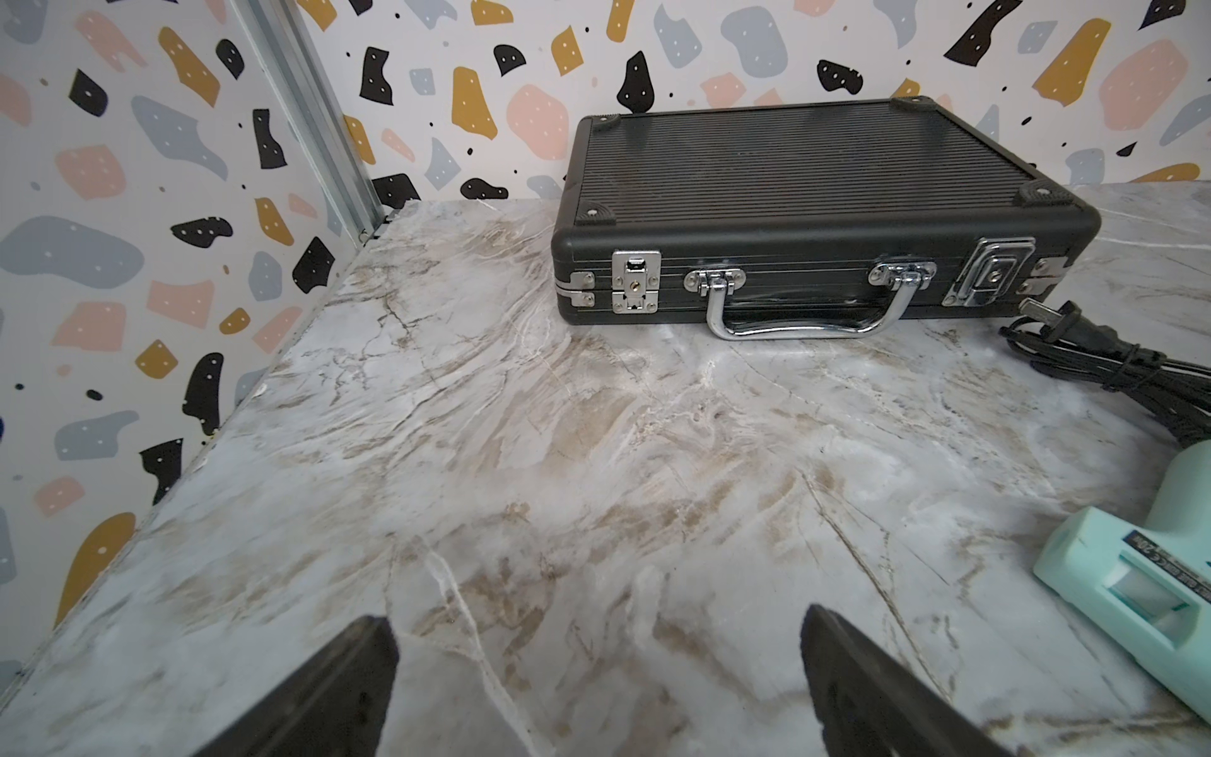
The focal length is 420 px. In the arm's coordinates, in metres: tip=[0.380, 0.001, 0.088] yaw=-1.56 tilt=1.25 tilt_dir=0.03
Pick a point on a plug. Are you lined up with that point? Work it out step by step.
Plug: at (1061, 327)
Going straight down, the gripper lands at: (613, 712)
Gap right in the image ≈ 0.235 m
Gap up in the image ≈ 0.142 m
Image right, in the arm's axes = (cos(yaw), sin(yaw)) = (cos(-1.56), sin(-1.56)) = (0.011, -1.000)
Image up, in the arm's axes = (-sin(yaw), cos(yaw)) = (1.000, 0.011)
Move = gap right × image right + gap up × image up = 0.235 × (0.011, -1.000) + 0.142 × (1.000, 0.011) = (0.145, -0.233) m
New position = tip + move = (0.380, 0.001) + (0.145, -0.233) = (0.525, -0.232) m
Length of the move = √(0.145² + (-0.233)²) = 0.274 m
Lined up (within 0.02 m)? 0.274 ≥ 0.02, so no
